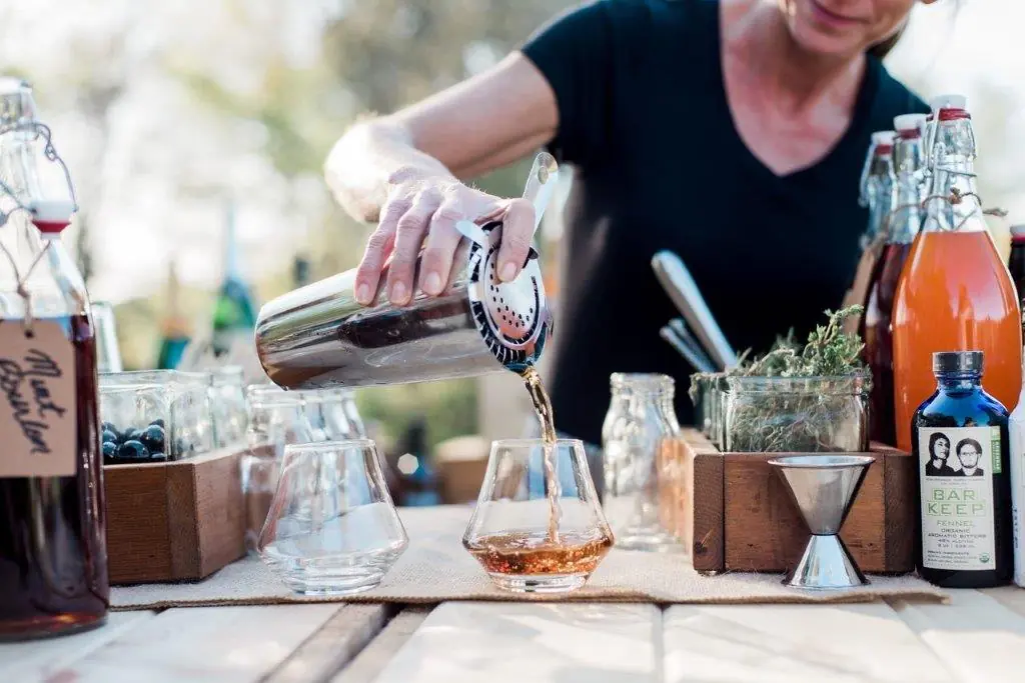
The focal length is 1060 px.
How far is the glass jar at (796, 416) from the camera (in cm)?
102.8
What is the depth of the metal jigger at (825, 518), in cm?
94.3
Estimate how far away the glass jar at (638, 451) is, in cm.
124.1
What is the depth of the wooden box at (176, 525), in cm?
103.6
